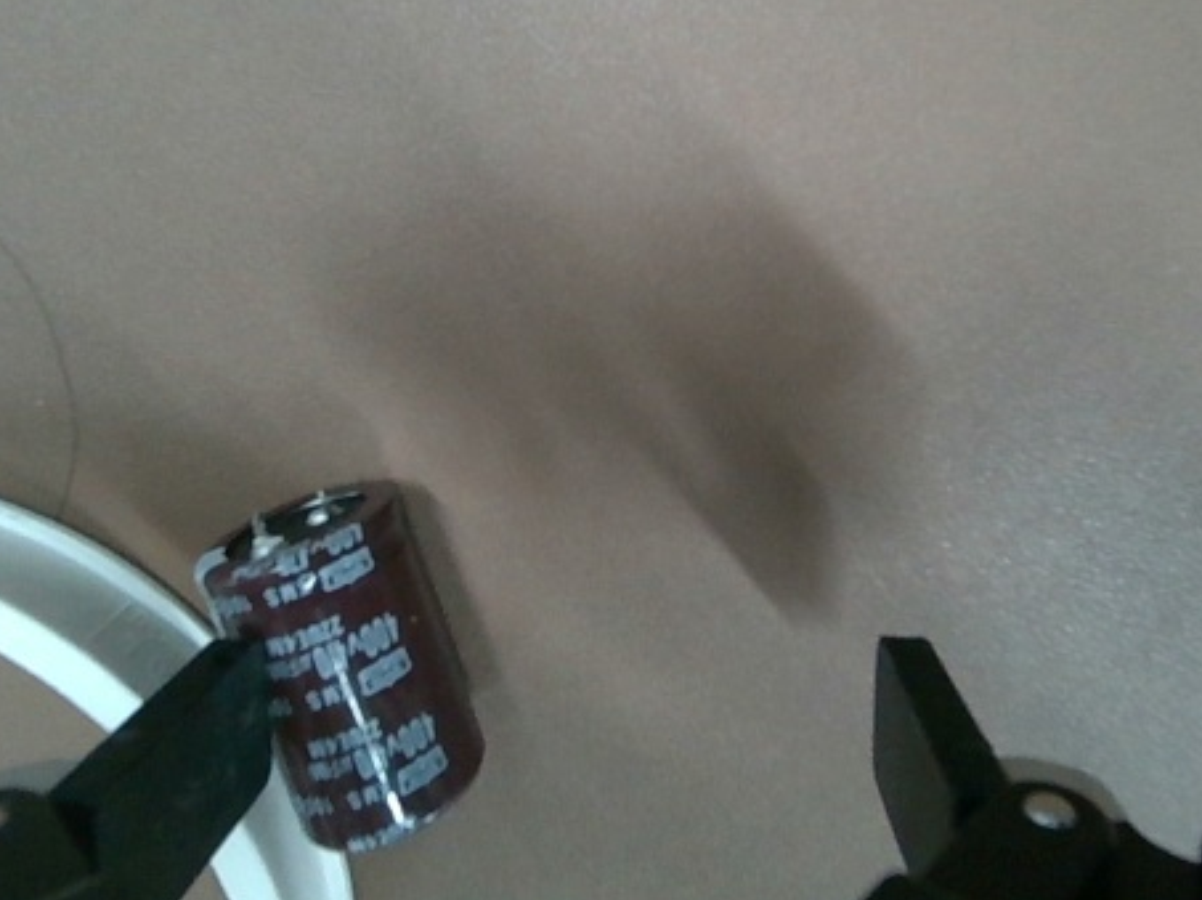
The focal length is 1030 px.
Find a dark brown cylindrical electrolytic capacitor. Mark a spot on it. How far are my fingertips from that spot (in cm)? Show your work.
Where the fingertips would meet: at (572, 692), depth ≈ 16.4 cm
Dark brown cylindrical electrolytic capacitor: at (319, 577), depth ≈ 14.1 cm
Forward = object depth - fingertip depth = 14.1 - 16.4 = -2.3 cm
Right of the fingertips ≈ -3.3 cm
Down from the fingertips ≈ -2.5 cm
Total distance = sqrt(forward^2 + right^2 + down^2) = sqrt((-2.3)^2 + (-3.3)^2 + (-2.5)^2) = 4.7 cm
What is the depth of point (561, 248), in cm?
15.8
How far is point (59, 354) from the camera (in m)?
0.17
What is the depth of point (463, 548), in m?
0.17
